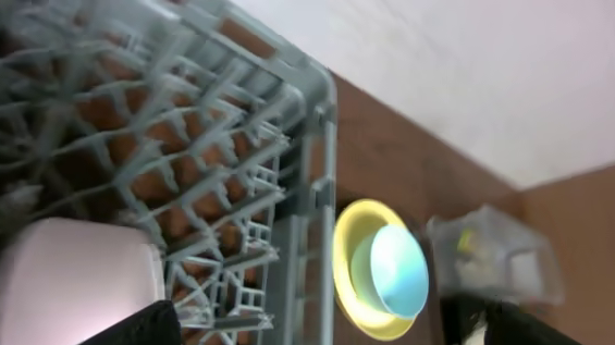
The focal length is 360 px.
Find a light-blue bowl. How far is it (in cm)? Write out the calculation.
Pixel: (389, 262)
Edges: (378, 310), (405, 228)
Size in pixels = √((405 − 378)² + (310 − 228)²) = 86 px
Real size ≈ 12.0 cm
Depth = focal length × real size ÷ size in pixels = 360 × 12.0 ÷ 86 = 50.2 cm
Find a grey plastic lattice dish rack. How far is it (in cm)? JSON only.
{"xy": [159, 130], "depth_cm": 33.3}
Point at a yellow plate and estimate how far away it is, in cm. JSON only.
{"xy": [367, 216], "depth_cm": 50.0}
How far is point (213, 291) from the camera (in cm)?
31.7
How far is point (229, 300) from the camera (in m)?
0.33
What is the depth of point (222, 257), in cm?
33.1
